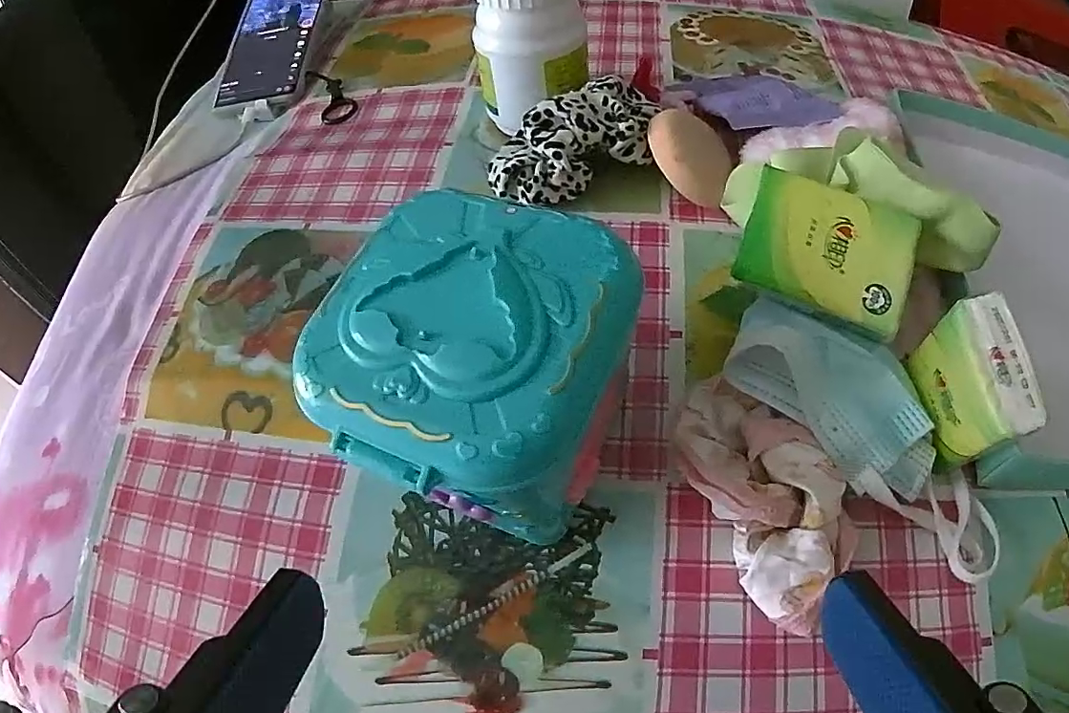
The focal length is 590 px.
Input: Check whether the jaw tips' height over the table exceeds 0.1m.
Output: No.
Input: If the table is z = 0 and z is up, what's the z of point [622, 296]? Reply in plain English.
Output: It's 0.077m up.
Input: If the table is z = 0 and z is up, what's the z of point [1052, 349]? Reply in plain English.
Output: Its height is 0.000m.
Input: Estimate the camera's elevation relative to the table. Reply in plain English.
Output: It's 0.194m up.
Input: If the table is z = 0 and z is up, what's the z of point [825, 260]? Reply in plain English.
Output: It's 0.046m up.
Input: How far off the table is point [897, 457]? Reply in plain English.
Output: Its height is 0.021m.
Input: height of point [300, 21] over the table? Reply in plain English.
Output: It's 0.033m up.
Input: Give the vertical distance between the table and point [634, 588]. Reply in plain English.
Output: Its height is 0.000m.
